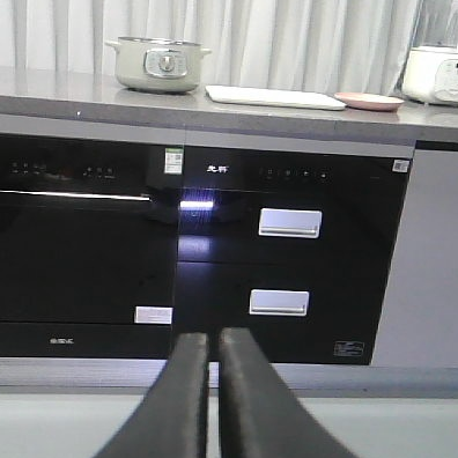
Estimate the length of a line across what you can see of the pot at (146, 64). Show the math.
True size ~ 23.6 cm
Edges: (116, 63), (200, 67)
Size in the image = sqrt((200 - 116)**2 + (67 - 63)**2) = 84 px
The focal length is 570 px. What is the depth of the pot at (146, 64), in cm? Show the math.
Depth = focal length * true size / size in the image = 570 * 23.6 / 84 = 160.1 cm
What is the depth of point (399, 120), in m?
1.532
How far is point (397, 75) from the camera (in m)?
2.058
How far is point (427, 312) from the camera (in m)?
1.670
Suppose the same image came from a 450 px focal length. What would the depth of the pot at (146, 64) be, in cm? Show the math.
Depth = focal length * true size / size in the image = 450 * 23.6 / 84 = 126.4 cm
